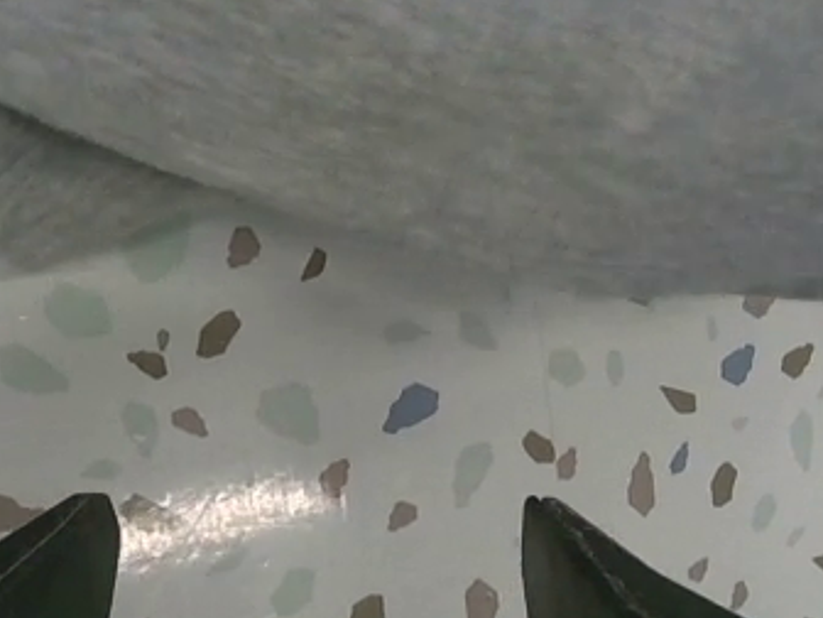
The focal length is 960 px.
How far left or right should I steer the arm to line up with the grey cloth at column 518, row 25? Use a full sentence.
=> Lining my fingers up with the grey cloth takes a sideways move of 0.041 m right.
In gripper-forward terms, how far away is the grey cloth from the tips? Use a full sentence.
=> Ignoring sideways offset, the grey cloth is ahead of the fingertips along the tool axis by 0.108 m.
